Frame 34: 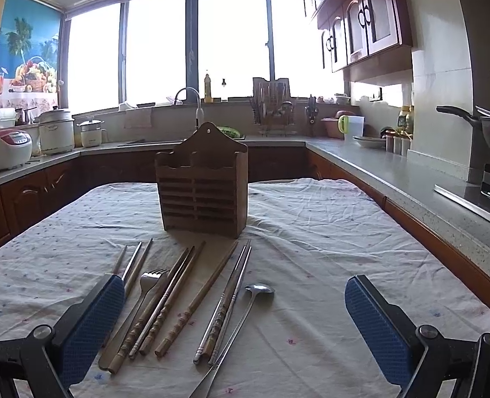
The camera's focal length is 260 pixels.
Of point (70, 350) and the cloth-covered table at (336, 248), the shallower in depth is point (70, 350).
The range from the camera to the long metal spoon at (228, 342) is 208 millimeters.
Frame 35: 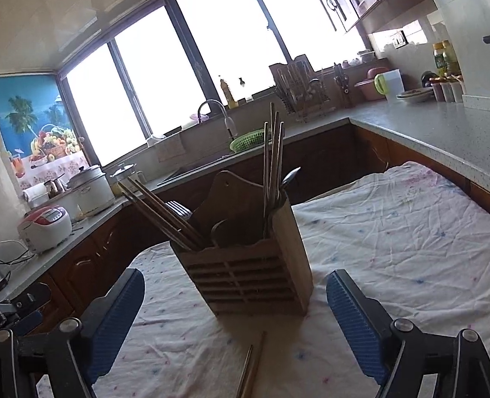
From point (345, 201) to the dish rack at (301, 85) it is 1171 millimeters.
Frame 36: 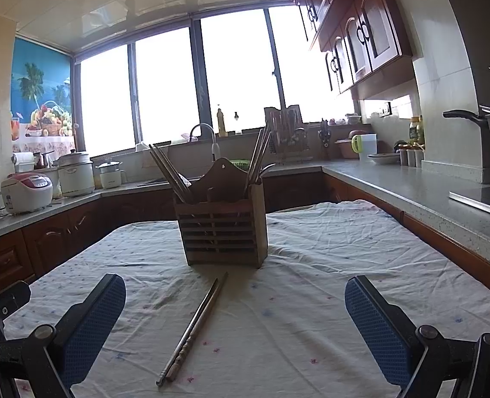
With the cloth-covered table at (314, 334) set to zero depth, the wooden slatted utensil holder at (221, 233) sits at 185 millimeters.
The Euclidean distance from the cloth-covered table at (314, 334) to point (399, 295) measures 120 millimeters.
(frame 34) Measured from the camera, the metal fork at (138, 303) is 250 millimeters away.
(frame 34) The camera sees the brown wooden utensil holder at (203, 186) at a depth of 399 millimeters.
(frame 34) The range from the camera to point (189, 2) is 1736 millimeters.
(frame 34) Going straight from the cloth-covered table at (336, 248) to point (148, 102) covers 2065 millimeters.
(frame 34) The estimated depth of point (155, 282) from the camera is 279 millimeters.
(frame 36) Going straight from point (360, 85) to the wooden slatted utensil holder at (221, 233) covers 1482 millimeters.
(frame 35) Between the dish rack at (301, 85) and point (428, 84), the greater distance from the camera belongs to the dish rack at (301, 85).
